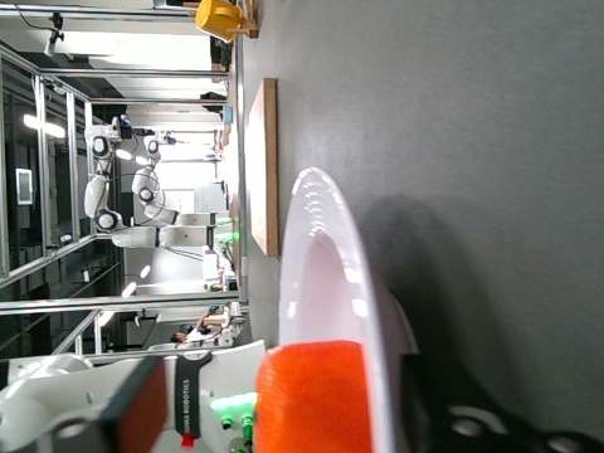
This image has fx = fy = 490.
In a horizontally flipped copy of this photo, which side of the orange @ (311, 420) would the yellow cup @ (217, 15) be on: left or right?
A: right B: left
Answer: A
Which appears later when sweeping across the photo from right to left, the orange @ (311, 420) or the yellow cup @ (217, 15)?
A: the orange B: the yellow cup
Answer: B
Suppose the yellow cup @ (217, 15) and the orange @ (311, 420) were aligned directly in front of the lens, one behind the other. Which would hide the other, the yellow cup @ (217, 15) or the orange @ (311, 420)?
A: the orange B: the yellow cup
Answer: A
